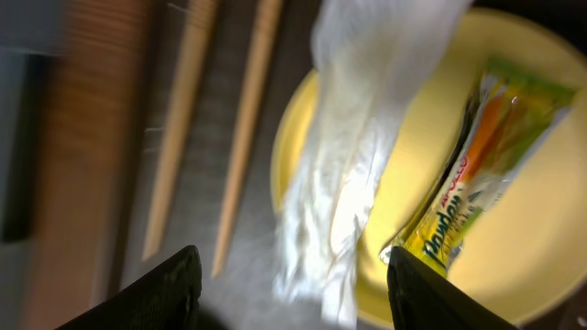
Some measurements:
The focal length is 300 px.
In the direction the gripper is pointing, how far off is the napkin seen at (357, 137)? Tell me briefly.
96 millimetres forward.
Tell me if the tool tip is pointed at the napkin seen at (357, 137) with no more than 20 millimetres of miss. Answer yes or no.
No
How far ahead, along the approach direction, is the snack wrapper seen at (477, 174) from the gripper fingers? Tell me briefly.
About 73 millimetres.
Determine whether the gripper is lined up with the snack wrapper seen at (477, 174) to a tolerance of 44 millimetres. Answer yes or no.
No
